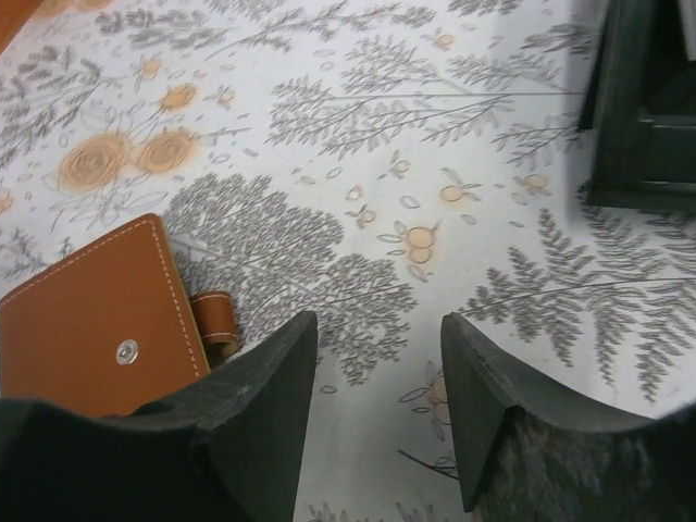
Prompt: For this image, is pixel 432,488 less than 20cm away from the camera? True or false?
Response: True

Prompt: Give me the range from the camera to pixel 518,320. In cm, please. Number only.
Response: 16

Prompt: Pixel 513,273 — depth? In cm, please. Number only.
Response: 17

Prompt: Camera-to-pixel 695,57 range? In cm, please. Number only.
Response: 19

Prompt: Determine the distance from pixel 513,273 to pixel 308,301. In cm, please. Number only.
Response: 8

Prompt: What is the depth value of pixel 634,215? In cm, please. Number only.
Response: 17

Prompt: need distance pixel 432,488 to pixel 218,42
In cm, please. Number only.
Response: 26

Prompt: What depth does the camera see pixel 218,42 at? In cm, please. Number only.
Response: 28

